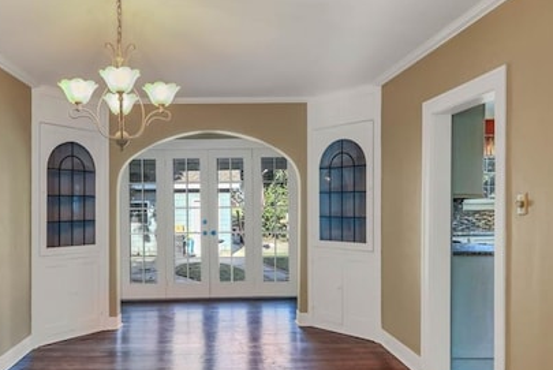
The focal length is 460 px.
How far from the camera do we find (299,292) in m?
5.17

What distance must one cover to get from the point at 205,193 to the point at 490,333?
12.5 feet

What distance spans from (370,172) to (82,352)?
10.5 feet

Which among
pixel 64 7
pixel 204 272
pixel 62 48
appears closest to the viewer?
pixel 64 7

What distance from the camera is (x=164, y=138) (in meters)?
4.93

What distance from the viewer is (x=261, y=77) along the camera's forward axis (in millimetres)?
4188

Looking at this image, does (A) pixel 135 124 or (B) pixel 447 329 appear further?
(A) pixel 135 124

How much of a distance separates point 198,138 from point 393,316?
11.3 ft

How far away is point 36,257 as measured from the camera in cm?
406

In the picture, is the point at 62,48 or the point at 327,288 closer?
the point at 62,48

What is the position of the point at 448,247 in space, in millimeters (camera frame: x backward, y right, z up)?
(-3631, 1272, -477)

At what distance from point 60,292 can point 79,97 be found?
267 cm

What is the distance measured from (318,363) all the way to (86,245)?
101 inches

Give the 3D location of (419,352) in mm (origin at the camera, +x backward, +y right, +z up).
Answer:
(-3743, 1108, -1322)

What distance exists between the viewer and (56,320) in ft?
13.9

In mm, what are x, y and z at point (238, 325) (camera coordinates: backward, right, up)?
(-4998, -428, -1547)

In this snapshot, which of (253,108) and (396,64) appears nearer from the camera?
(396,64)

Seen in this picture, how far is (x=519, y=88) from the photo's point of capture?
2613 millimetres

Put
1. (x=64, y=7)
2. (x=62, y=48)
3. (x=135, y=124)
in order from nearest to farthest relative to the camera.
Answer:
(x=64, y=7) < (x=62, y=48) < (x=135, y=124)

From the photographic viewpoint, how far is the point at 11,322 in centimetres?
361

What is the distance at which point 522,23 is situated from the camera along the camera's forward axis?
2600 millimetres

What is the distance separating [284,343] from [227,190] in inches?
99.9

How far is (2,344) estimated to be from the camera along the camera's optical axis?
343cm
